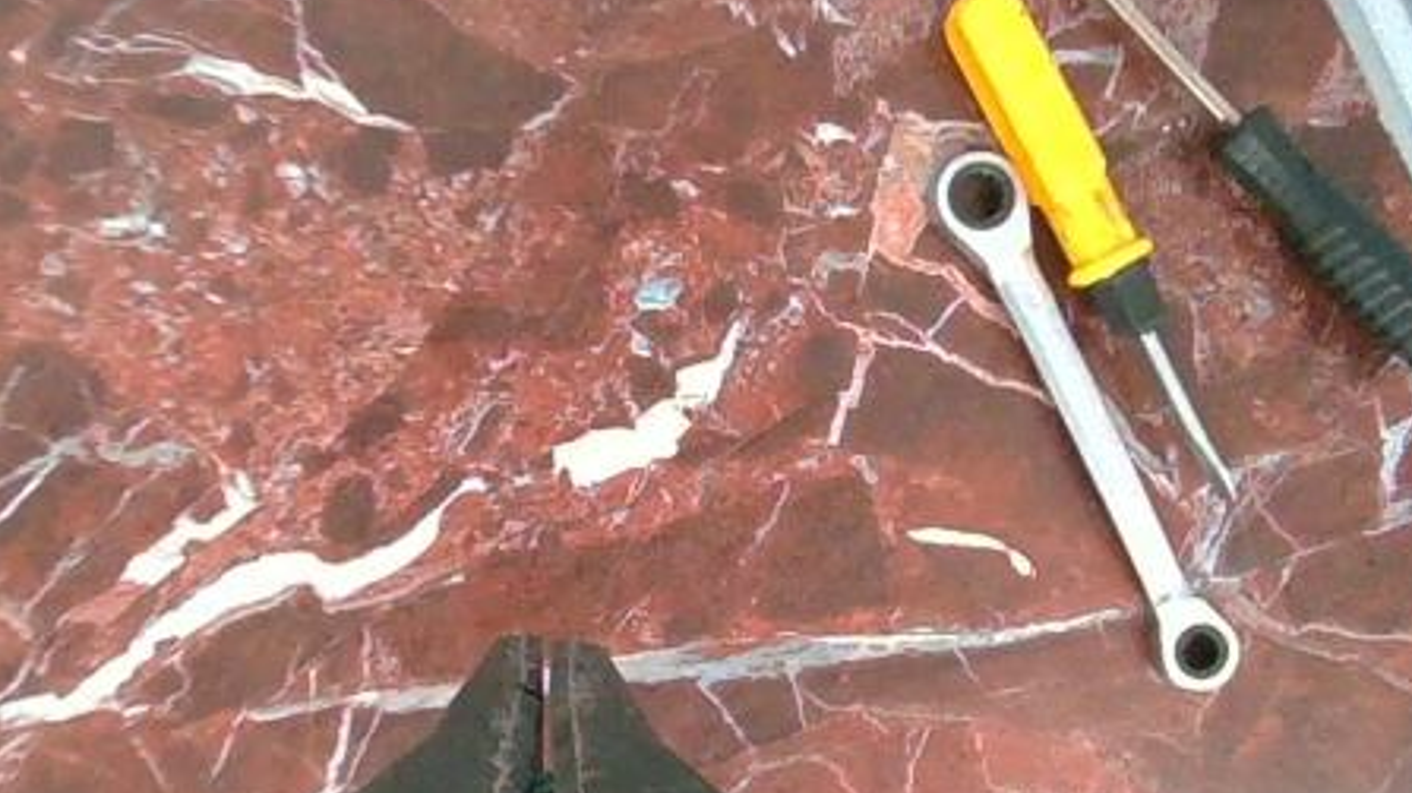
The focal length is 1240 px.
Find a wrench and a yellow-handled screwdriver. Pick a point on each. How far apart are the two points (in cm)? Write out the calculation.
Wrench: at (974, 197), depth ≈ 29.1 cm
Yellow-handled screwdriver: at (1009, 64), depth ≈ 28.1 cm
Difference across the image ≈ 2.8 cm
Depth difference = 29.1 - 28.1 = 1.0 cm
Total distance = √(difference across the image² + depth difference²) = √(2.8² + 1.0²) = 3.0 cm
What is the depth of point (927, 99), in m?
0.294
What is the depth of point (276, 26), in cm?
29.0
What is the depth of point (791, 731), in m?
0.295
